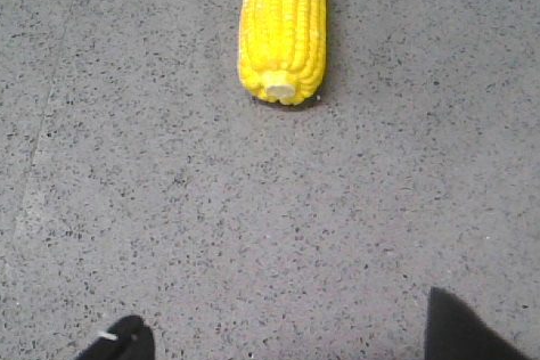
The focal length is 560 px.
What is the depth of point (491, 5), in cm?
38.2
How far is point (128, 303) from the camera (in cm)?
28.2
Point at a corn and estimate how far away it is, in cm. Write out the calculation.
Location: (281, 55)
Edges: (240, 21), (325, 21)
Span in pixels = 325 - 240 = 85 px
Physical span ~ 4.9 cm
Distance = focal length * physical span / span in pixels = 560 * 4.9 / 85 = 32.3 cm
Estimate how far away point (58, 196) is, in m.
0.31
